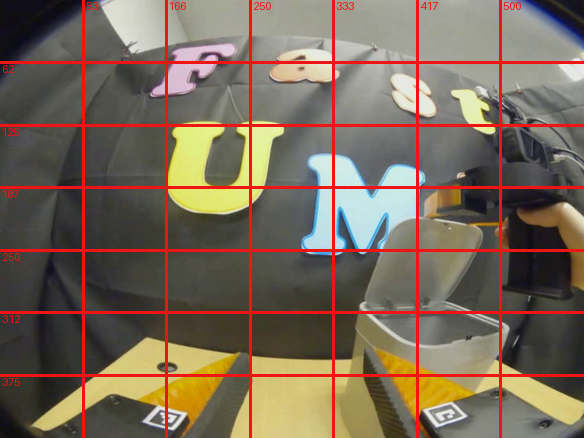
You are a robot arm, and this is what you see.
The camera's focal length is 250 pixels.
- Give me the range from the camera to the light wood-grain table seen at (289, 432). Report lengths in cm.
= 28.1
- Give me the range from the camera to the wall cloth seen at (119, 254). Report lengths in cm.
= 59.7
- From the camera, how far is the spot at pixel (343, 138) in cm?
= 68.2
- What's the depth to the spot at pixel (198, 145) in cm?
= 64.5
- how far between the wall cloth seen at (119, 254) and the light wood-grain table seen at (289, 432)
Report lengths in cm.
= 67.6
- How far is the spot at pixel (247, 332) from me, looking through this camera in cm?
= 59.5
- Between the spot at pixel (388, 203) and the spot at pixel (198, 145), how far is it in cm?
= 56.5
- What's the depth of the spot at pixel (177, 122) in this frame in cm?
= 65.9
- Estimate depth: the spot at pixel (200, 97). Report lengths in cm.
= 67.4
